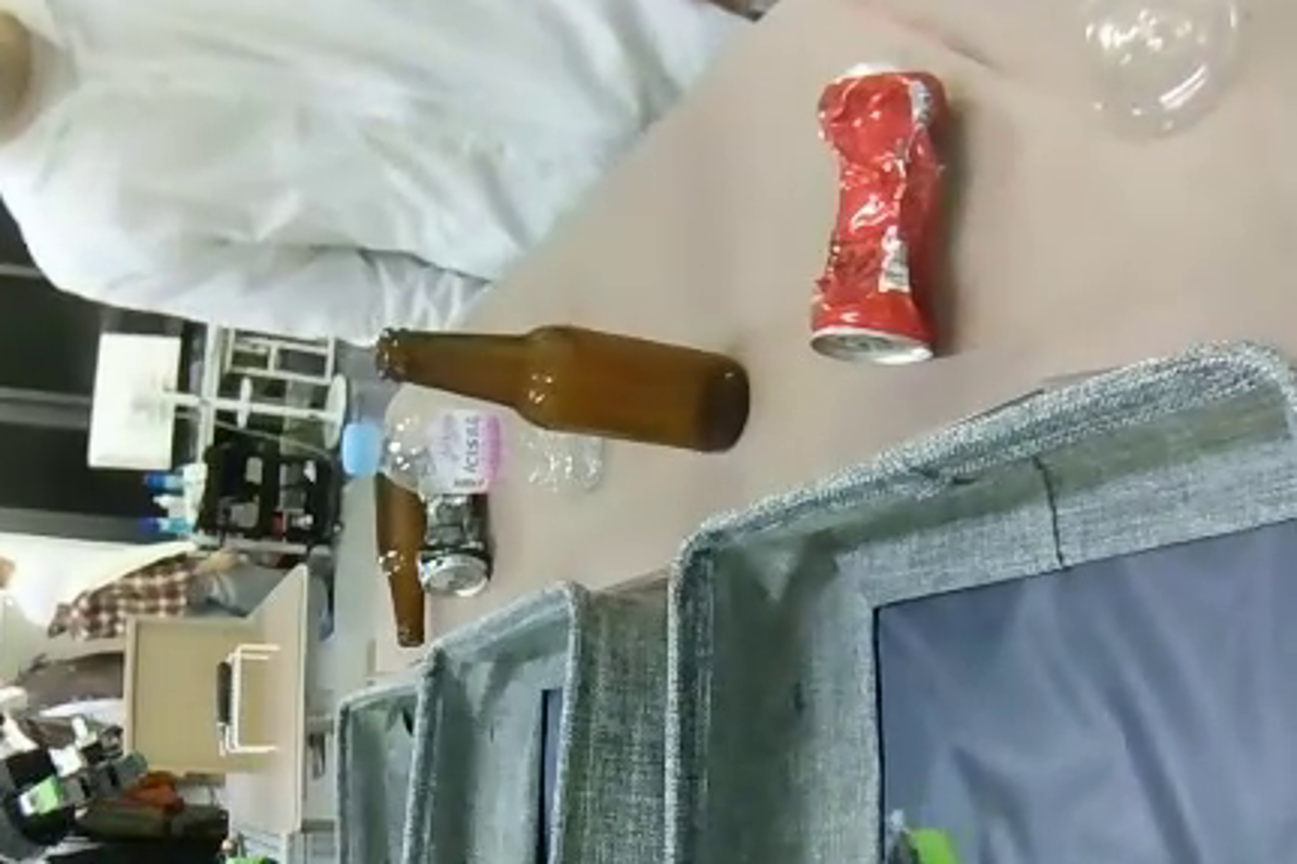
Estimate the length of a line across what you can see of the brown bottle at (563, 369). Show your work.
Actual size ≈ 5.0 cm
Opposite edges: (555, 429), (570, 328)
Size in the image = √((570 − 555)² + (429 − 328)²) = 102 px
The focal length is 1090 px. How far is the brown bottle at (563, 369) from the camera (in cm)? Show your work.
Distance from the camera = focal length × actual size ÷ size in the image = 1090 × 5.0 ÷ 102 = 53.4 cm
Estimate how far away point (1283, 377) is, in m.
0.209
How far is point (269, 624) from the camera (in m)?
2.413
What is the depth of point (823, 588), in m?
0.462
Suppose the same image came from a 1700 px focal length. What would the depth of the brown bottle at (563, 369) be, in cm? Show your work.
Distance from the camera = focal length × actual size ÷ size in the image = 1700 × 5.0 ÷ 102 = 83.3 cm
